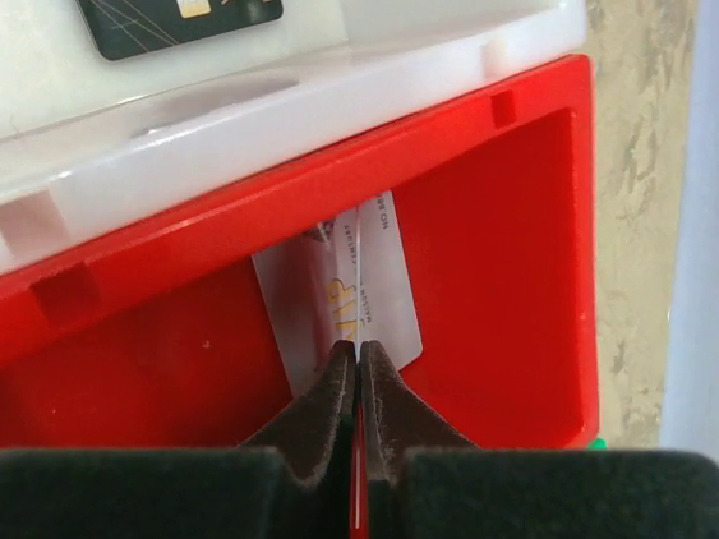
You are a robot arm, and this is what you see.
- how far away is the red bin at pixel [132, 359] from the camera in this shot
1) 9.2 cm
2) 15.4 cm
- 2
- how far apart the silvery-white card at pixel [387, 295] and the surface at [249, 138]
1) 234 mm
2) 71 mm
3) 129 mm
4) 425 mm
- 3
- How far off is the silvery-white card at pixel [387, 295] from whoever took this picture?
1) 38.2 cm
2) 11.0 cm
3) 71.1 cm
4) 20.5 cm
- 4
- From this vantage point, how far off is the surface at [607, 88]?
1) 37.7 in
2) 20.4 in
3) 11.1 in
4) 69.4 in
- 3
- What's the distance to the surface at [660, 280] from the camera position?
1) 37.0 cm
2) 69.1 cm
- 1
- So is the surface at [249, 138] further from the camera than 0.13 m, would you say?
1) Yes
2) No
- 2
